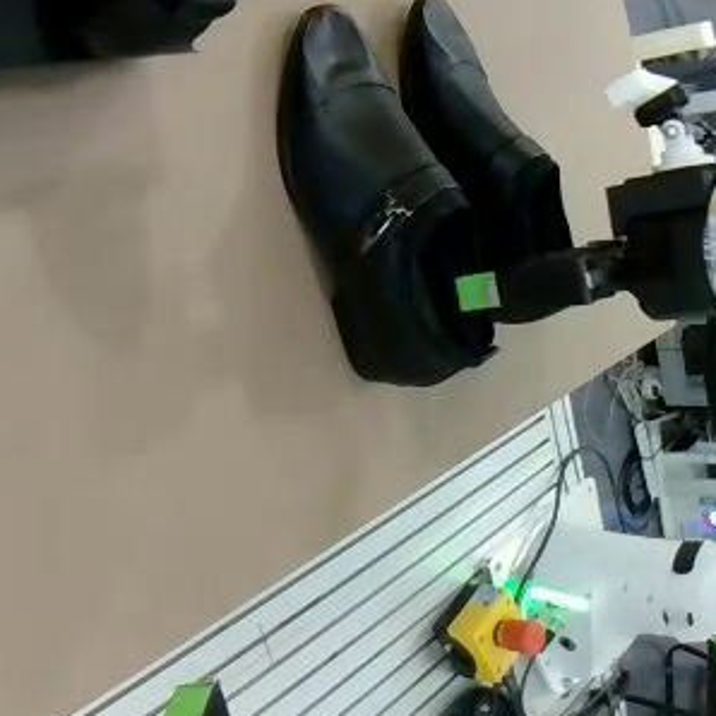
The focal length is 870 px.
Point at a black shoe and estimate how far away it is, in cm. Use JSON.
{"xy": [388, 215], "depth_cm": 54.7}
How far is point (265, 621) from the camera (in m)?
0.740
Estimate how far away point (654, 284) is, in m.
0.502
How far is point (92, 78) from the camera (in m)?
0.447
